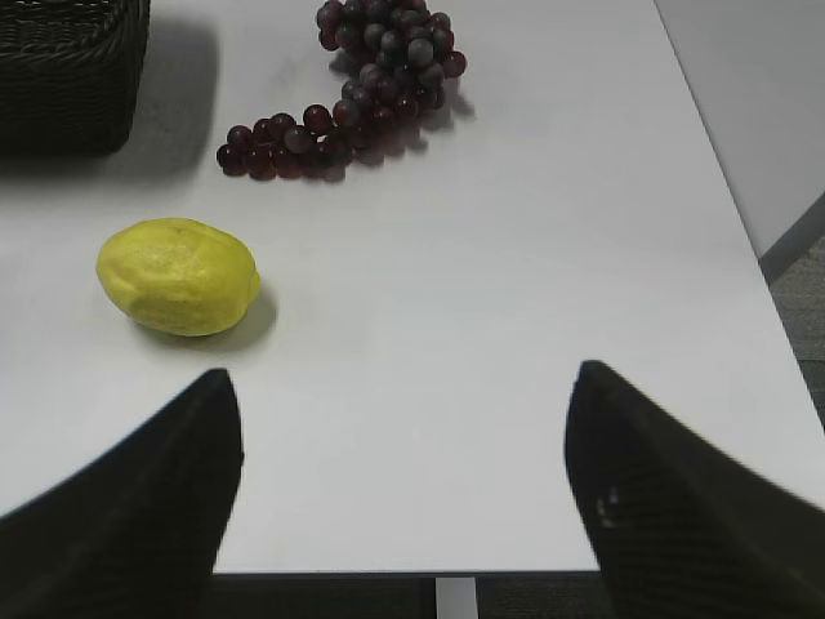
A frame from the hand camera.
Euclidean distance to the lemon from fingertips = 23.9 cm
